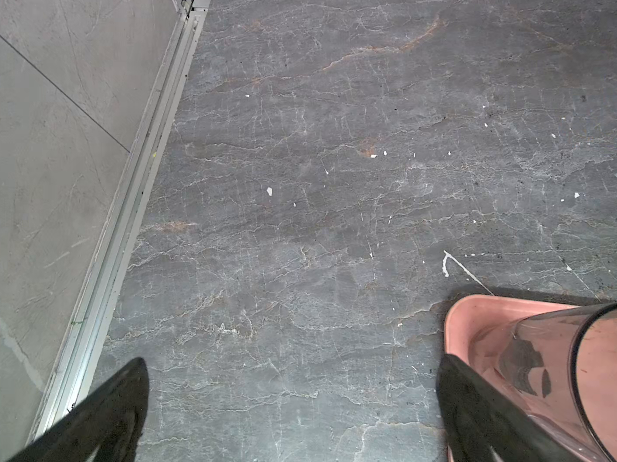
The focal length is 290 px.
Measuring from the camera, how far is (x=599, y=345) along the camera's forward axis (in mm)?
219

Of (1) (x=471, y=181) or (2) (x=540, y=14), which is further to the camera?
(2) (x=540, y=14)

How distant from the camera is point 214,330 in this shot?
30.7 centimetres

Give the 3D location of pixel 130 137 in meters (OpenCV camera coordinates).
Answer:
(-0.268, -0.133, 0.418)

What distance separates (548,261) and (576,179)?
0.097 m

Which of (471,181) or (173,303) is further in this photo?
(471,181)

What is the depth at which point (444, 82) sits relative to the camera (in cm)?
37.1

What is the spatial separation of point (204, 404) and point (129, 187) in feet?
0.945

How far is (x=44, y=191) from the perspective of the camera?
302 millimetres

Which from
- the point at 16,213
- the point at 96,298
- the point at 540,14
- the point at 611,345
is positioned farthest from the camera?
the point at 540,14

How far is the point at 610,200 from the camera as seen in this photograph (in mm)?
324

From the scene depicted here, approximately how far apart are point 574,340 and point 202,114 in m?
0.404

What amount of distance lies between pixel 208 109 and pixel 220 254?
0.188m

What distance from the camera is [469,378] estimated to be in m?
0.089

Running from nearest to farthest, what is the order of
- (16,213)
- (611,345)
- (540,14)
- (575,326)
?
(575,326) → (611,345) → (16,213) → (540,14)

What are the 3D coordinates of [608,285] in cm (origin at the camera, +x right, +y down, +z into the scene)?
(28.9, 4.8, 30.3)

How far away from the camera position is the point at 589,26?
1.258ft

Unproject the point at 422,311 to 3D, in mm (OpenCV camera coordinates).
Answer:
(112, 74, 304)

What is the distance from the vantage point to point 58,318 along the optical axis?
34.4 centimetres

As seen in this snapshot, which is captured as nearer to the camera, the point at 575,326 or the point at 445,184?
the point at 575,326

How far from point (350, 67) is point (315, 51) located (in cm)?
5.4

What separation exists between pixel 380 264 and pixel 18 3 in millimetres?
420

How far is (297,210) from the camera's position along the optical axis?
1.103 ft
